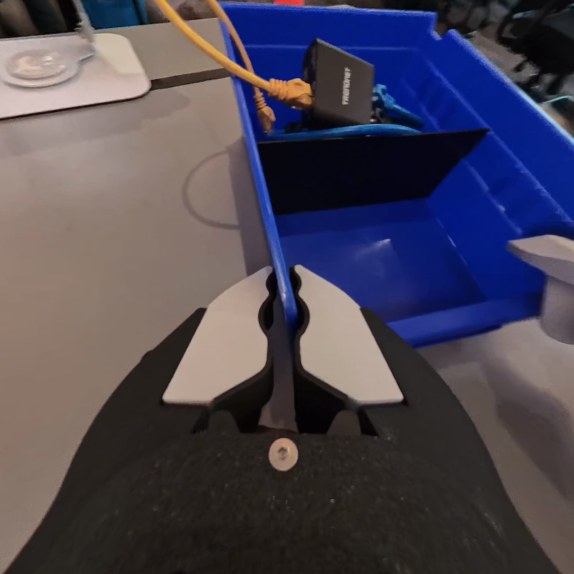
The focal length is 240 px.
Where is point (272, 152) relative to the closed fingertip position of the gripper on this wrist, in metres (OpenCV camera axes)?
(-0.009, -0.085, 0.026)

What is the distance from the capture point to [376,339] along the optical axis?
8.1 cm

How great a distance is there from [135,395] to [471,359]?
0.232 m

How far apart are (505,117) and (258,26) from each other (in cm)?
22.0

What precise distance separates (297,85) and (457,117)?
0.161 metres

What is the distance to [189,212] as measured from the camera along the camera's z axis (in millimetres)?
233

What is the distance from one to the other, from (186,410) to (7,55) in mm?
512

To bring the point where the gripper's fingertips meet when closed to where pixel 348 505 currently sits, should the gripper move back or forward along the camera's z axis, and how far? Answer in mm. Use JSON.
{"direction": "back", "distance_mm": 101}

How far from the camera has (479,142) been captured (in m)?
0.206

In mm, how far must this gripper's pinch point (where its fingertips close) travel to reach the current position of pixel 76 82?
383

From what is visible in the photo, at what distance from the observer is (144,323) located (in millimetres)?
184

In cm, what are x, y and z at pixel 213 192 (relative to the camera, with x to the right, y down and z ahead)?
(-7.5, -9.6, 24.6)

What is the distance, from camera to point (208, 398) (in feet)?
0.207

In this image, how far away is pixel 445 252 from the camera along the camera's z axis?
0.236 m

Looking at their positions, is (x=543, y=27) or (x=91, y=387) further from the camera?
(x=543, y=27)

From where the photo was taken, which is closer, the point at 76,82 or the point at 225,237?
the point at 225,237

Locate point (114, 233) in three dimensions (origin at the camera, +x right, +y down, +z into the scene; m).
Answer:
(-0.154, -0.048, 0.215)

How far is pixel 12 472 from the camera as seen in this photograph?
140mm

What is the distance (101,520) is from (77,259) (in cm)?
22.4

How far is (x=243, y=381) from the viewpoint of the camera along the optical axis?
0.221ft

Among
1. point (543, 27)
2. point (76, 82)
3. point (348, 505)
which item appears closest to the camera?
point (348, 505)

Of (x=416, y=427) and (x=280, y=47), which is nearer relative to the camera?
(x=416, y=427)

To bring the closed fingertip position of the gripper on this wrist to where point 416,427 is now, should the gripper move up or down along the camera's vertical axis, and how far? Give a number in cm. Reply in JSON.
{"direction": "down", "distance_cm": 4.3}

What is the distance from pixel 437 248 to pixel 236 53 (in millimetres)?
253

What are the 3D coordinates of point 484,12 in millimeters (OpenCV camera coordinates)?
(1942, -2703, 2368)

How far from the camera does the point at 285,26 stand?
216mm

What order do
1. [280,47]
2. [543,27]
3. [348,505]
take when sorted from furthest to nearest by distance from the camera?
[543,27] → [280,47] → [348,505]
